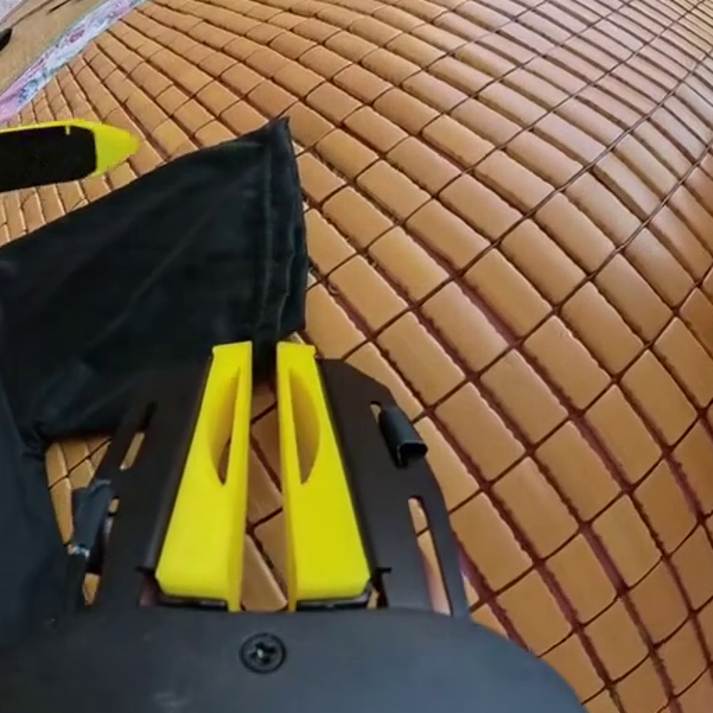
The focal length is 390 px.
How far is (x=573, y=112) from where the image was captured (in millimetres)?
190

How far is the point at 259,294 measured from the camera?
0.191 meters

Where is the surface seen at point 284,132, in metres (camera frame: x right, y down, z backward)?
(-0.037, -0.130, -0.204)

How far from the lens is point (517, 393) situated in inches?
6.49

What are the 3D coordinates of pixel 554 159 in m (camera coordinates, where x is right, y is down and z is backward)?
(0.111, -0.102, -0.186)

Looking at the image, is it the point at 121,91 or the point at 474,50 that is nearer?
the point at 474,50

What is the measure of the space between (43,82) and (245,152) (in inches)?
18.68

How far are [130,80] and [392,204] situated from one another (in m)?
0.318

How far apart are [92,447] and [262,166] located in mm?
197

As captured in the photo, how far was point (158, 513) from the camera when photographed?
6.3 cm

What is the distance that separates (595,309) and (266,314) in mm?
155

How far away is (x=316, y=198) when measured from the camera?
206mm

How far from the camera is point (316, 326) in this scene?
189 mm

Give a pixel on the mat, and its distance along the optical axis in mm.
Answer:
(542, 124), 192 mm

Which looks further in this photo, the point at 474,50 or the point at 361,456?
the point at 474,50

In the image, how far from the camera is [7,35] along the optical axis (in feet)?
1.572

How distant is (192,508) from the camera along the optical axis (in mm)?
66

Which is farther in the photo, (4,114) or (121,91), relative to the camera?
(4,114)
